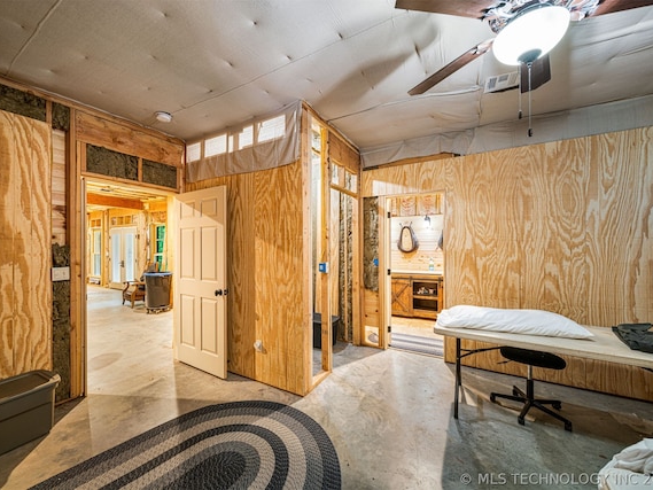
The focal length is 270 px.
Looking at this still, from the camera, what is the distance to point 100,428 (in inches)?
82.2

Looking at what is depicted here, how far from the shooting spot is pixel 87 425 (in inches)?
83.5

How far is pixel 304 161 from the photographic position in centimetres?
262

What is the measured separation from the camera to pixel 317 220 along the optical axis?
4.34 m

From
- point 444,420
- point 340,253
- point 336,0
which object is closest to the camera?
point 336,0

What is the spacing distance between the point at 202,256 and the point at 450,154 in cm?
332

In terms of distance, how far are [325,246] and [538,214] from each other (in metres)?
2.35

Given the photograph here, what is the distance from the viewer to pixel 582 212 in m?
2.87

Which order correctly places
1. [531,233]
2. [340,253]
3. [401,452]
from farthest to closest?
[340,253]
[531,233]
[401,452]

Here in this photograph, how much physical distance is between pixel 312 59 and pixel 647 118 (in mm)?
3249

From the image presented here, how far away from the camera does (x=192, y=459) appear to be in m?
1.80

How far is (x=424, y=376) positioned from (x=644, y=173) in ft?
9.48

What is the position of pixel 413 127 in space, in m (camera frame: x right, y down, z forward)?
(1.05, -1.43, 3.34)

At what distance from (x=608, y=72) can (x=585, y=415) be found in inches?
115

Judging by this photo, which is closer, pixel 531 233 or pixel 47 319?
pixel 47 319

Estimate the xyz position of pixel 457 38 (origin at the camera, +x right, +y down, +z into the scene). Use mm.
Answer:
(896, -1427, 1898)

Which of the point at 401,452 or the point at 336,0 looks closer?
the point at 336,0

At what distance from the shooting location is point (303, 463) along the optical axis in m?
1.81

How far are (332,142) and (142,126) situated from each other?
2210 millimetres

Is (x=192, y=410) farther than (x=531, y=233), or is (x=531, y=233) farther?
(x=531, y=233)

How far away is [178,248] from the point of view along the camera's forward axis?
3402mm

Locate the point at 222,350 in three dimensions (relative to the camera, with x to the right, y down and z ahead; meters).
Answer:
(-1.16, 1.16, 2.91)

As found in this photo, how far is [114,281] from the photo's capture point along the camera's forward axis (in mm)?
8686
